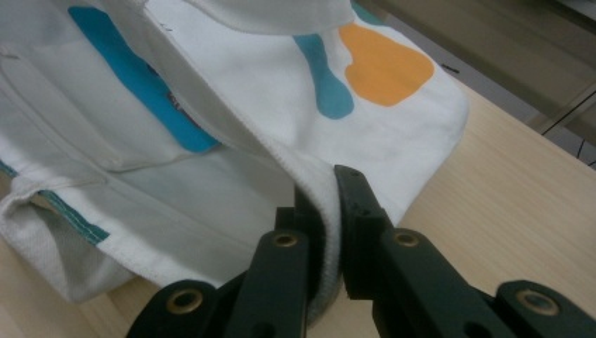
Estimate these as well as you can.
Work out how far the spot at pixel 540,258 is from the camera's viewpoint.
[A] 13 centimeters
[B] 28 centimeters
[B]
Work out how far the spot at pixel 481,280 is from the camera's viewpoint.
[A] 12 centimeters
[B] 6 centimeters
[C] 24 centimeters
[C]
Work out how far the spot at pixel 464,180 is from the camera's viewpoint.
[A] 9 centimeters
[B] 59 centimeters
[C] 17 centimeters
[D] 31 centimeters
[D]
Work out how far the spot at pixel 460,245 is from the camera's viewpoint.
[A] 39 centimeters
[B] 11 centimeters
[C] 26 centimeters
[D] 17 centimeters
[C]
Work out how far the spot at pixel 519,90 is from the camera's viewpoint.
[A] 144 centimeters
[B] 87 centimeters
[C] 53 centimeters
[A]
Work out how far the spot at pixel 515,164 is from the camera's viewpoint.
[A] 37 centimeters
[B] 68 centimeters
[A]
How far back from the lens is the spot at pixel 435,235?
[A] 26 centimeters
[B] 40 centimeters
[A]
Taking depth into account, what's the distance between the spot at pixel 540,258 and the spot at pixel 435,235?
[A] 5 centimeters
[B] 11 centimeters
[B]
